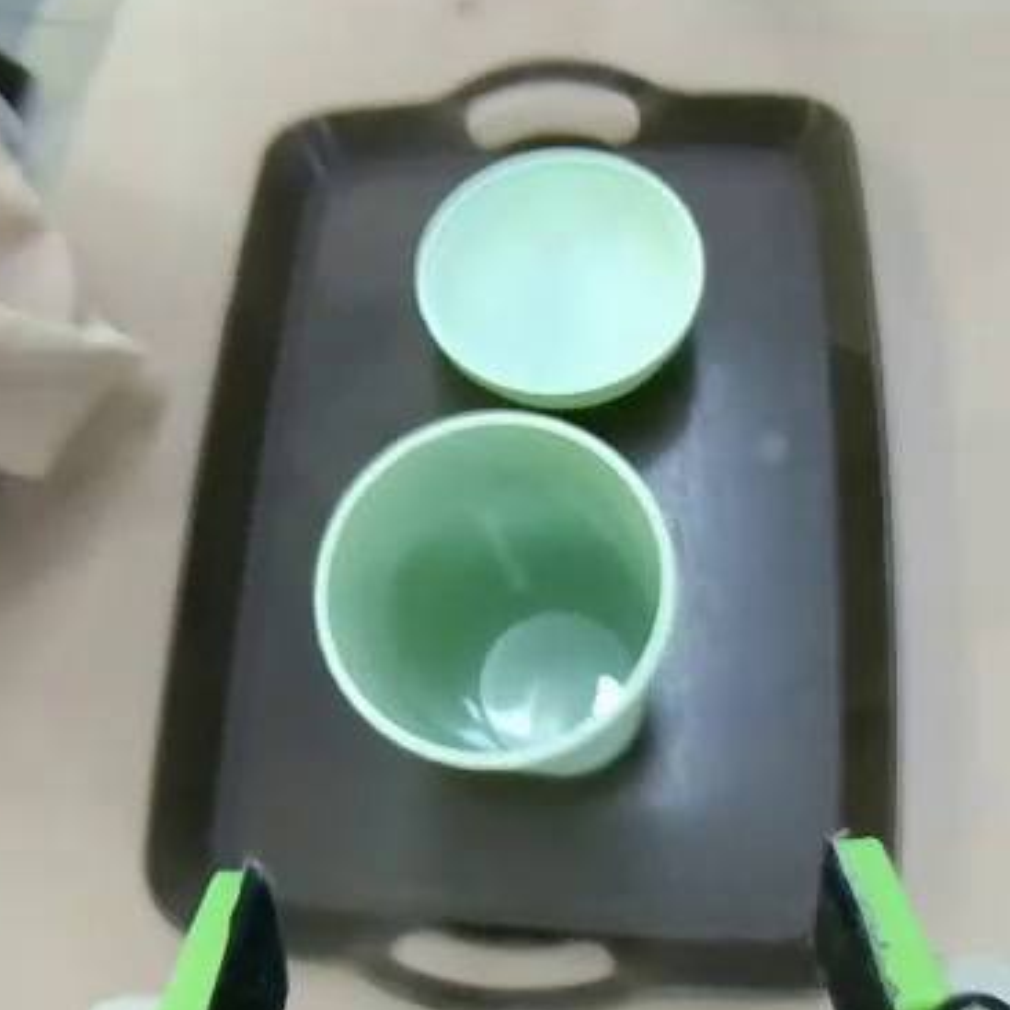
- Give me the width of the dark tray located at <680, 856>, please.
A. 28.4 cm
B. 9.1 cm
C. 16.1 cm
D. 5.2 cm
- A. 28.4 cm
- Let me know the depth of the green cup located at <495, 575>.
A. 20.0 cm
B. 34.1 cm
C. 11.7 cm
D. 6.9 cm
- B. 34.1 cm
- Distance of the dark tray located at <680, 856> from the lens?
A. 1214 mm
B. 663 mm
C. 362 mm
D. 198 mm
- C. 362 mm
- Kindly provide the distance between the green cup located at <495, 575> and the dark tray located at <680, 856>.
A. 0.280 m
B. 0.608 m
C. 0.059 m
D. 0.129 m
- D. 0.129 m
